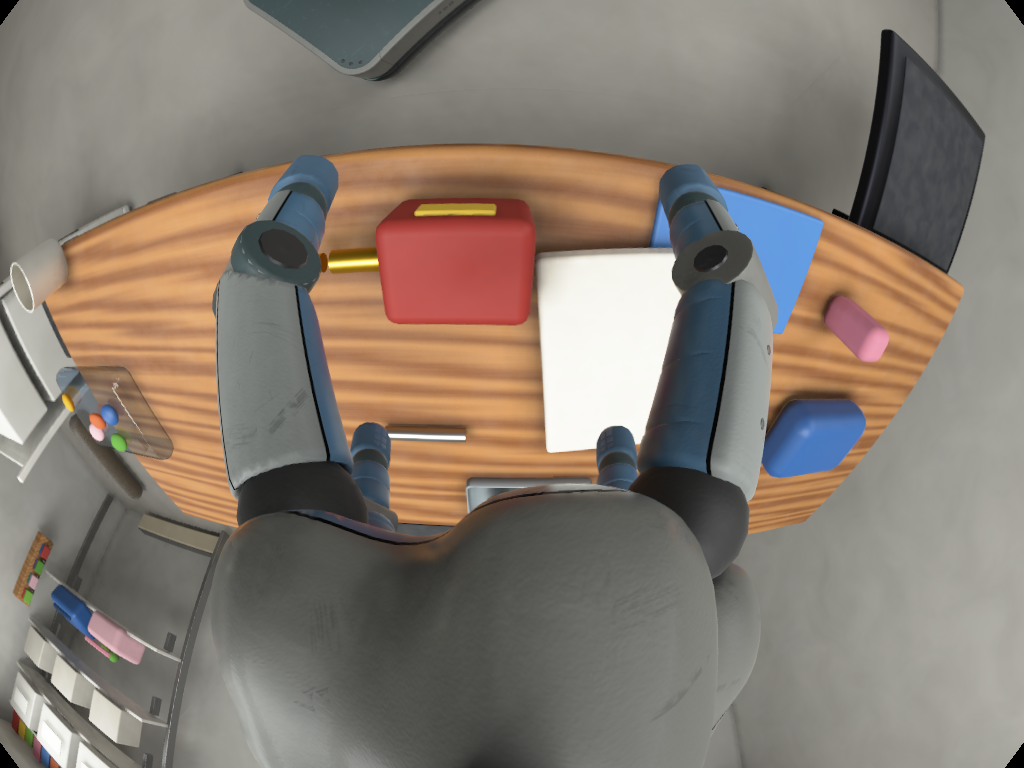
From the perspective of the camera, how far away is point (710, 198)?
0.298 ft

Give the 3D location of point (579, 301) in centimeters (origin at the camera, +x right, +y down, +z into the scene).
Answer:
(6.4, -7.8, 34.6)

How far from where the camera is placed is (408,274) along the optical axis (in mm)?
265

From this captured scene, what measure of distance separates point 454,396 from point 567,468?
21.8cm

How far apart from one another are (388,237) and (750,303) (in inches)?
9.63

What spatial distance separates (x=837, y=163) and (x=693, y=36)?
2.263ft

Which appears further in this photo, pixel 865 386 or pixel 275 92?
pixel 275 92

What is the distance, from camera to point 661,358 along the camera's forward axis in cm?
39.4

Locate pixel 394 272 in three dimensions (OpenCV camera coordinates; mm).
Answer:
(-87, -83, 263)

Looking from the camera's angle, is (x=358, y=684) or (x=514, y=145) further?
(x=514, y=145)

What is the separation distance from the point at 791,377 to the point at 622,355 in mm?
308

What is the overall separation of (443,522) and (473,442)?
243mm

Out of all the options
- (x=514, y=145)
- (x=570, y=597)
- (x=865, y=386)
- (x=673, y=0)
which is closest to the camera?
(x=570, y=597)

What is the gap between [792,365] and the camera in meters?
0.44

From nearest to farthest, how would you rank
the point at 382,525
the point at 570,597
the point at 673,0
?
1. the point at 570,597
2. the point at 382,525
3. the point at 673,0

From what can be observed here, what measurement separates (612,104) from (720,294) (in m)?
1.06

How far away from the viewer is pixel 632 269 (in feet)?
1.06

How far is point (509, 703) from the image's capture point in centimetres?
2.3

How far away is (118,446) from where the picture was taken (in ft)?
1.45

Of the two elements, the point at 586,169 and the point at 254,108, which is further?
the point at 254,108

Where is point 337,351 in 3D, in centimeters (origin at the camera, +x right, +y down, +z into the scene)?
(-20.8, -3.9, 41.4)

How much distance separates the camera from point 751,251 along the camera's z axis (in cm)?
6.4

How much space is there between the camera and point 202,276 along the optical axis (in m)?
0.33
